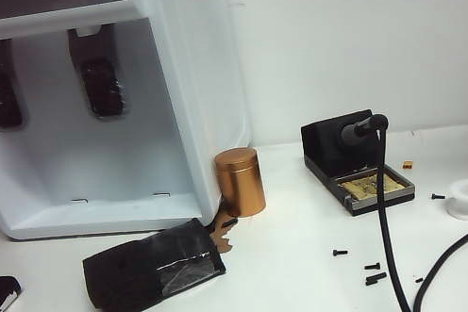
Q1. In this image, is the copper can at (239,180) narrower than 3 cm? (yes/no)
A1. No.

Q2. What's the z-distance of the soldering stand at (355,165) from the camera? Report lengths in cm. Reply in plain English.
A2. Relative to the camera, the soldering stand at (355,165) sits at a depth of 51.2 cm.

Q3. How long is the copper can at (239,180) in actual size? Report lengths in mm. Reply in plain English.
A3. Tip to tip, the copper can at (239,180) measures about 75 mm.

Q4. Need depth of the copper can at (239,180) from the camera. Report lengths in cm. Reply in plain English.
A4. The copper can at (239,180) sits 45.0 cm from the camera.

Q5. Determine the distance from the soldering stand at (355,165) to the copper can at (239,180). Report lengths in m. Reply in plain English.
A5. The estimated distance from the copper can at (239,180) to the soldering stand at (355,165) is 0.147 m.

